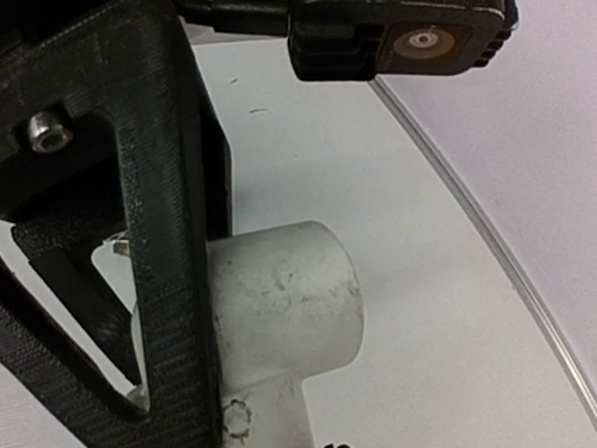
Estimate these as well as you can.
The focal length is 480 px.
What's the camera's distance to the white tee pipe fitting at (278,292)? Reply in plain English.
Relative to the camera, the white tee pipe fitting at (278,292) sits at a depth of 8.5 centimeters.

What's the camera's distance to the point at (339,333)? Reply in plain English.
Relative to the camera, the point at (339,333) sits at a depth of 9.0 centimeters.

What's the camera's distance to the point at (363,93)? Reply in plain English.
Relative to the camera, the point at (363,93) sits at a depth of 66.2 centimeters.

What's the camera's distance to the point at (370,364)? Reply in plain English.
Relative to the camera, the point at (370,364) sits at a depth of 41.6 centimeters.

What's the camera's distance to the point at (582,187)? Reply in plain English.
Relative to the camera, the point at (582,187) sits at a depth of 46.7 centimeters.

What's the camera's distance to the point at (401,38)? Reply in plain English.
Relative to the camera, the point at (401,38) sits at a depth of 10.4 centimeters.

